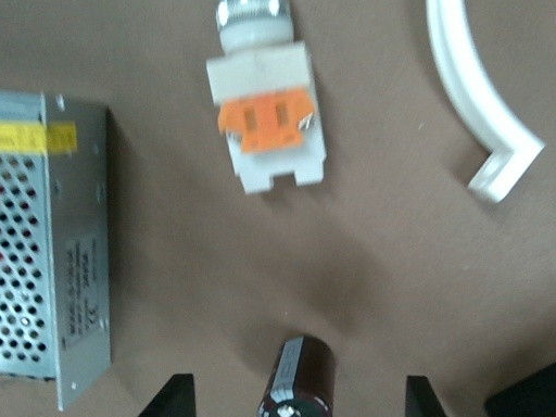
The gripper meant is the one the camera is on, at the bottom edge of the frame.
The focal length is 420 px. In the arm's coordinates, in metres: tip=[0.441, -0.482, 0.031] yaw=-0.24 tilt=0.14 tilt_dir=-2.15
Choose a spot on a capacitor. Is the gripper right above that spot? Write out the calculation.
Capacitor: pixel (297, 392)
Going straight down, the gripper lands at: (299, 405)
Error right in the image ≈ 0.000 m
Error up in the image ≈ 0.008 m
Image right, in the arm's axes = (cos(yaw), sin(yaw)) = (cos(-0.24), sin(-0.24)) = (0.971, -0.238)
Image up, in the arm's axes = (-sin(yaw), cos(yaw)) = (0.238, 0.971)
Move = error right × image right + error up × image up = 0.000 × (0.971, -0.238) + 0.008 × (0.238, 0.971) = (0.002, 0.008) m
New position = tip + move = (0.441, -0.482) + (0.002, 0.008) = (0.443, -0.474) m
Length of the move = √(0.002² + 0.008²) = 0.008 m
Lined up (within 0.02 m)? 0.008 < 0.02, so yes
